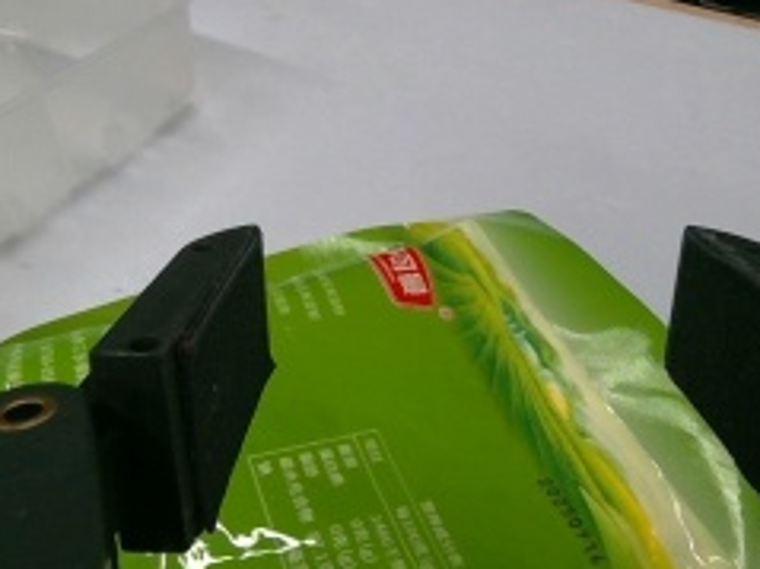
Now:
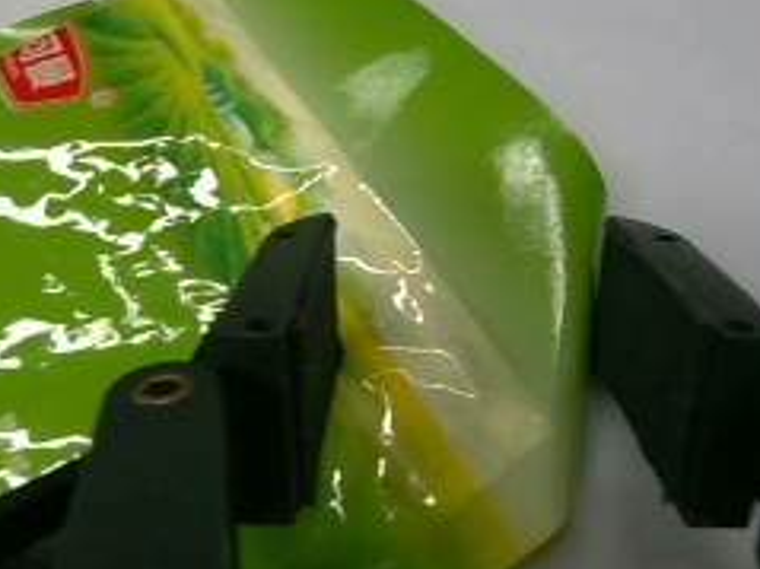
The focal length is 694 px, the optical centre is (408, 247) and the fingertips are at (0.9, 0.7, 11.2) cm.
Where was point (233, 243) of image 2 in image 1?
[534, 422]
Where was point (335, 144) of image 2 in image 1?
[585, 372]
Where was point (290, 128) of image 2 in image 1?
[559, 356]
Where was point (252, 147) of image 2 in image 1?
[539, 366]
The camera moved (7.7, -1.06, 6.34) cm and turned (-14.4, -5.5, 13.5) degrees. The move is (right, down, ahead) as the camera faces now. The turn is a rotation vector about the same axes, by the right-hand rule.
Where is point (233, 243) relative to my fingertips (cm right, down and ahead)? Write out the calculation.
In image 1: (534, 422)
Lens distortion: small
With the camera's turn undone = (534, 422) rotated by (14.4, 5.5, -13.5) degrees = (617, 206)
Parallax in x = 617 - 233 = 384 px
Pixels from centre = 617 - 408 = 209 px
Depth = (focal length * move right - pixels from centre * move ahead) / parallax = (694 * 7.7 - 209 * 6.34) / 384 = (5343.8 - 1325.06) / 384 = 4018.74 / 384 = 10.5 cm
Right of the camera = (x - centre x) * depth / focal length = (233 - 408) * 10.5 / 694 = -2.6 cm
Down from the camera = (y - centre y) * depth / focal length = (243 - 247) * 10.5 / 694 = -0.1 cm
From the fingertips = (right, down, depth) - fingertips = (-2.6, -0.1, 10.5) - (0.9, 0.7, 11.2) = (-3.5, -0.8, -0.7) cm
If I closed now, would that point be between the fingertips? maybe
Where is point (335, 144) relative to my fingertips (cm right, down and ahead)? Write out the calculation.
In image 1: (585, 372)
Lens distortion: small
With the camera's turn undone = (585, 372) rotated by (14.4, 5.5, -13.5) degrees = (661, 145)
Parallax in x = 661 - 335 = 326 px
Pixels from centre = 661 - 408 = 253 px
Depth = (focal length * move right - pixels from centre * move ahead) / parallax = (694 * 7.7 - 253 * 6.34) / 326 = (5343.8 - 1604.02) / 326 = 3739.78 / 326 = 11.5 cm
Right of the camera = (x - centre x) * depth / focal length = (335 - 408) * 11.5 / 694 = -1.2 cm
Down from the camera = (y - centre y) * depth / focal length = (144 - 247) * 11.5 / 694 = -1.7 cm
From the fingertips = (right, down, depth) - fingertips = (-1.2, -1.7, 11.5) - (0.9, 0.7, 11.2) = (-2.1, -2.4, 0.3) cm
If I closed now, would that point be between the fingertips? no
